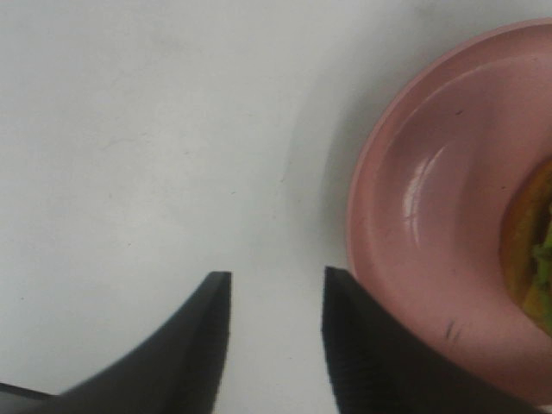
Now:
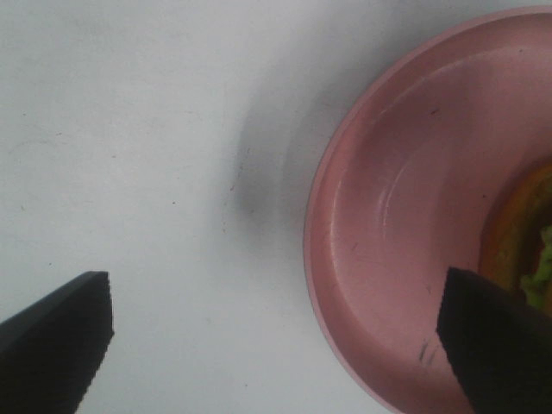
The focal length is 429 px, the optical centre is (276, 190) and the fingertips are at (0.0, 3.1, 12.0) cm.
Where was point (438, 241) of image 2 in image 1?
[462, 227]
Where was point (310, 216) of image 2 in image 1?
[350, 201]
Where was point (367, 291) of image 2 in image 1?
[399, 273]
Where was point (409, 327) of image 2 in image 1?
[436, 306]
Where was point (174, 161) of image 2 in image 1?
[235, 157]
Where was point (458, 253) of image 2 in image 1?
[480, 238]
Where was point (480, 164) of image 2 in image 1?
[500, 158]
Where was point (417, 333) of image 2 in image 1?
[444, 311]
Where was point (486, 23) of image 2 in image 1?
[503, 33]
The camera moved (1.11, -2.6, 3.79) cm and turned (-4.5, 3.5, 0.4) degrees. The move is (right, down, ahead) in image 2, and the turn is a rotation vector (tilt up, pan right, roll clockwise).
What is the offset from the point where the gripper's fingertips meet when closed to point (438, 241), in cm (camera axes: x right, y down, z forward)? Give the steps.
Match in image 1: (462, 227)
Lens distortion: small
Corrected for the turn = (462, 227) rotated by (4.5, -3.5, -0.4) degrees = (431, 192)
Shift in y = 192 - 241 = -49 px
Pixels from centre = 192 - 190 = 2 px
Depth = (focal length * move down - pixels from centre * move ahead) / shift = (429 * (-2.6) - 2 * 3.79) / (-49) = (-1115.4 - 7.58) / (-49) = -1122.98 / (-49) = 22.9 cm
Right of the camera = (x - centre x) * depth / focal length = (438 - 276) * 22.9 / 429 = 8.6 cm
Down from the camera = (y - centre y) * depth / focal length = (241 - 190) * 22.9 / 429 = 2.7 cm
From the fingertips = (right, down, depth) - fingertips = (8.6, 2.7, 22.9) - (0.0, 3.1, 12.0) = (8.6, -0.4, 10.9) cm
Between the fingers? no
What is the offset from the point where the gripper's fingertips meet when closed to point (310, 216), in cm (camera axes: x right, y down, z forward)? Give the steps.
Match in image 1: (350, 201)
Lens distortion: small
Corrected for the turn = (350, 201) rotated by (4.5, -3.5, -0.4) degrees = (323, 167)
Shift in y = 167 - 216 = -49 px
Pixels from centre = 167 - 190 = -23 px
Depth = (focal length * move down - pixels from centre * move ahead) / shift = (429 * (-2.6) - (-23) * 3.79) / (-49) = (-1115.4 - (-87.17)) / (-49) = -1028.23 / (-49) = 21.0 cm
Right of the camera = (x - centre x) * depth / focal length = (310 - 276) * 21.0 / 429 = 1.7 cm
Down from the camera = (y - centre y) * depth / focal length = (216 - 190) * 21.0 / 429 = 1.3 cm
From the fingertips = (right, down, depth) - fingertips = (1.7, 1.3, 21.0) - (0.0, 3.1, 12.0) = (1.7, -1.8, 9.0) cm
Between the fingers? no
